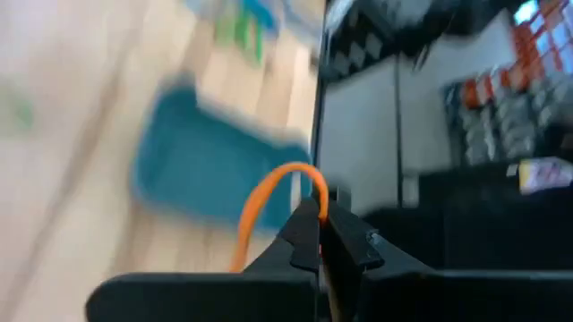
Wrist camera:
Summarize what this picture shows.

A blurry, tilted view from a gripper camera shows a teal container on a light wooden surface, with an orange curved strip and black gripper parts in front and a cluttered grey and dark area to the right.

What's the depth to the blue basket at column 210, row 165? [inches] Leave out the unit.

11.1

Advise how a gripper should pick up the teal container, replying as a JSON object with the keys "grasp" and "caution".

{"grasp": "pinch one of the side walls at the rim", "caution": "wait for a sharper view before closing, since the image is blurred"}

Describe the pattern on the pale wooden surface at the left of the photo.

It has blurry, darker brown streaks running diagonally across the light wood.

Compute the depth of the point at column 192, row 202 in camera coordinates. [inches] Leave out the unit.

10.3

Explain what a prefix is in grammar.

A prefix is a group of letters added to the start of a word to change its meaning, such as "un" in "unhappy".

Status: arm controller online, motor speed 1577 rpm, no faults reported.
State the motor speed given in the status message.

The motor speed is 1577 rpm.

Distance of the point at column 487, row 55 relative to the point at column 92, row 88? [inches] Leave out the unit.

146.8

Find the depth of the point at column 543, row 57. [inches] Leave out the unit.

106.5

